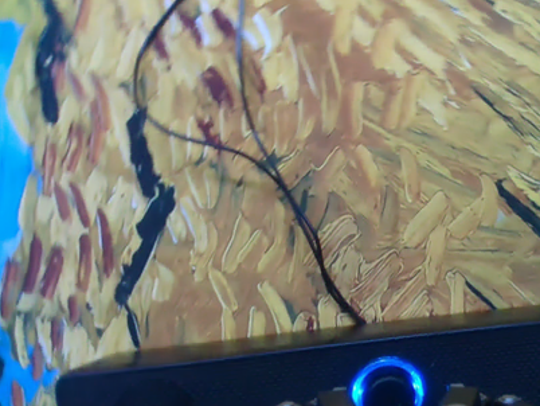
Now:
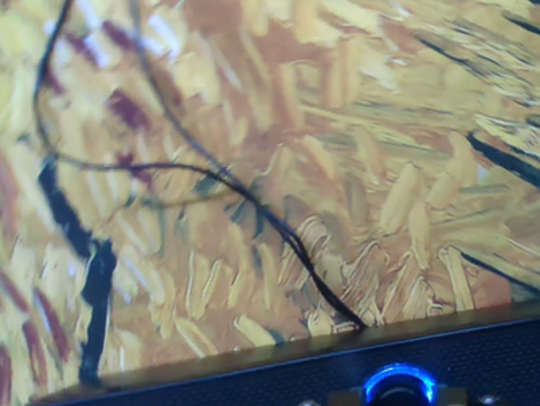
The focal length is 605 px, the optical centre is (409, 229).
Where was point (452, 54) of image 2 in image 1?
[499, 109]
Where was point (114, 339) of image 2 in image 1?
[153, 270]
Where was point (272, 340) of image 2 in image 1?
[285, 311]
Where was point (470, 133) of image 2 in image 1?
[500, 181]
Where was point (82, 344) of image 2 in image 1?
[125, 266]
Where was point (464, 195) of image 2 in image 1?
[480, 232]
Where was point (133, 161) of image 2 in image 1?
[211, 129]
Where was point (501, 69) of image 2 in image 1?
[538, 133]
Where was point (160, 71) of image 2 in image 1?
[253, 62]
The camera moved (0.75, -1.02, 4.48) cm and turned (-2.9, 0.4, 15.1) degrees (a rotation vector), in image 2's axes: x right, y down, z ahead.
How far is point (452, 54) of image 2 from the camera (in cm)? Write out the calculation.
Same point in image 1: (499, 109)
Lens distortion: small
With the camera's turn undone = (499, 109) rotated by (2.9, -0.4, -15.1) degrees = (457, 58)
Shift in x = 457 − 452 = 5 px, too small to triangulate
Estimated depth ≈ 33.2 cm
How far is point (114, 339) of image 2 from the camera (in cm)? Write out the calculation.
Same point in image 1: (153, 270)
Lens distortion: small
With the camera's turn undone = (153, 270) rotated by (2.9, -0.4, -15.1) degrees = (165, 305)
Shift in x = 165 − 114 = 51 px
Pixels from centre = 165 − 409 = -244 px
Depth = (focal length × move right − pixels from centre × move ahead) ÷ shift = (605 × 0.75 − (-244) × 4.48) ÷ 51 = (453.75 − (-1093.12)) ÷ 51 = 1546.87 ÷ 51 = 30.3 cm
